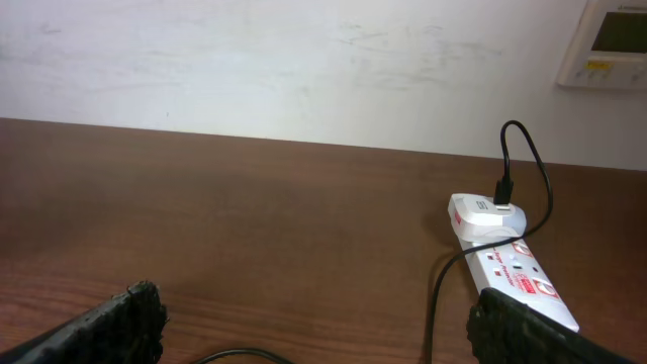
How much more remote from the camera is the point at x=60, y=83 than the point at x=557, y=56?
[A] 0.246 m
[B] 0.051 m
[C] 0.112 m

C

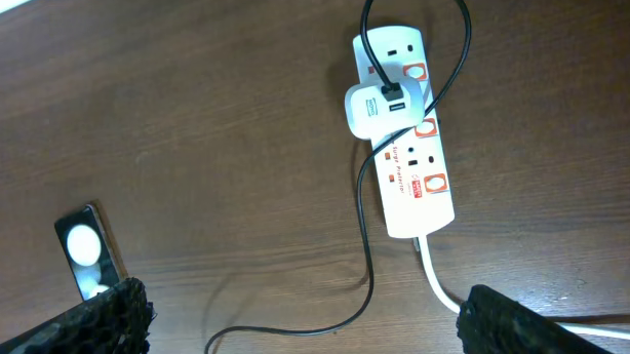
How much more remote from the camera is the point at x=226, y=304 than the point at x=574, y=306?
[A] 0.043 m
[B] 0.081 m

B

